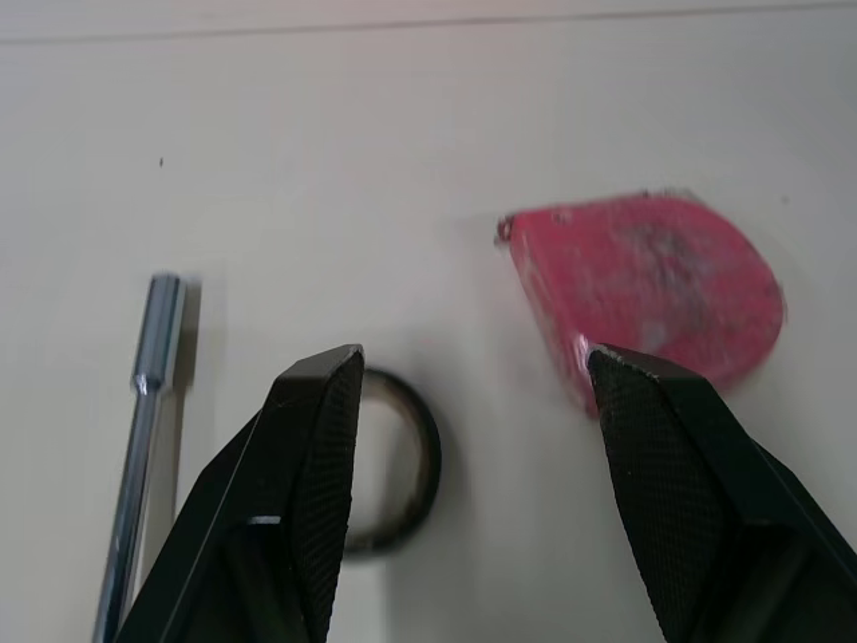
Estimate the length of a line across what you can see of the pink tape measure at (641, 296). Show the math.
Real span ≈ 6.1 cm
Edges: (536, 317), (771, 272)
Span in pixels = √((771 − 536)² + (317 − 272)²) = 239 px
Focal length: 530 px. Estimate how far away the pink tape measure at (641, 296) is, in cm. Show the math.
Depth = focal length × real span / span in pixels = 530 × 6.1 / 239 = 13.5 cm
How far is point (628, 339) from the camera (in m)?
0.122
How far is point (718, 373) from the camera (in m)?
0.120
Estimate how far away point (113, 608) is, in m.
0.099
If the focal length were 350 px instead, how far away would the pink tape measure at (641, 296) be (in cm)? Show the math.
Depth = focal length × real span / span in pixels = 350 × 6.1 / 239 = 8.9 cm
